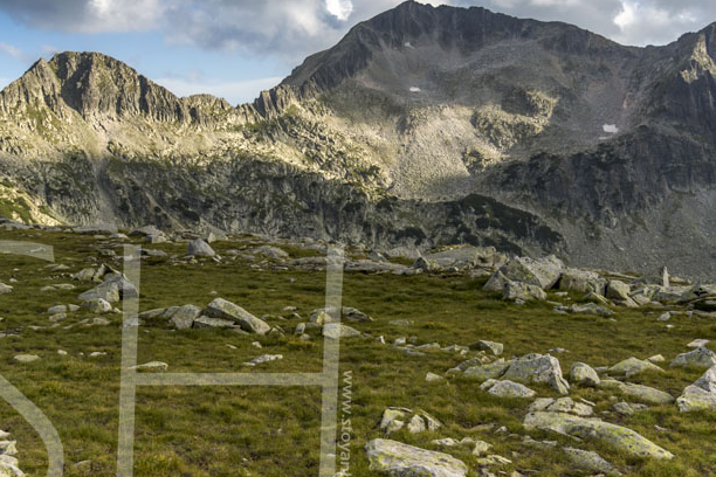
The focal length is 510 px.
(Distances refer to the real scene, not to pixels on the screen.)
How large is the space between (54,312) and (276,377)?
18.7m

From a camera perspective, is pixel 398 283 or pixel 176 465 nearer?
pixel 176 465

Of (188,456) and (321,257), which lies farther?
(321,257)

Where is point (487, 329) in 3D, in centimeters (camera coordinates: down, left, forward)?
(603, -853, 3307)

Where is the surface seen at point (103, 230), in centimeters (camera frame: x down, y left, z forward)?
(-89, 3786, 7896)

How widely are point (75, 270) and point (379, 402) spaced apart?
40095mm

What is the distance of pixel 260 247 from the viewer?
7118cm

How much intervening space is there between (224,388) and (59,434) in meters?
6.55

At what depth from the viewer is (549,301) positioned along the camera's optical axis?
42.6 metres

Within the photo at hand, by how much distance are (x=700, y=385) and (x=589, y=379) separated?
4.34 m

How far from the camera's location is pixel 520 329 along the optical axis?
33.8 m

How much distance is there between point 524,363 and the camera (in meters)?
22.9

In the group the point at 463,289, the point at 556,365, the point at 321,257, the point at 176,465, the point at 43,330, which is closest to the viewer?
the point at 176,465

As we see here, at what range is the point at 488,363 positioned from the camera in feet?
81.8

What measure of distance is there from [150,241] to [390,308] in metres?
43.9

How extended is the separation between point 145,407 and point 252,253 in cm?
4776

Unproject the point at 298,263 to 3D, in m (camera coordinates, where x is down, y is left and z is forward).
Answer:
(3.14, 6.86, 61.00)

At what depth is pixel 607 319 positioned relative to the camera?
120ft

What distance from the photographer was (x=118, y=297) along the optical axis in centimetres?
3791

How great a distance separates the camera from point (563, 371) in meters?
23.7

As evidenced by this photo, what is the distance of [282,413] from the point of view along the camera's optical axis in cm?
1922

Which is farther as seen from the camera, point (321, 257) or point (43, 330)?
point (321, 257)

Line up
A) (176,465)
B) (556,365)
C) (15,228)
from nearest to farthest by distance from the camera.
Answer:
(176,465) → (556,365) → (15,228)
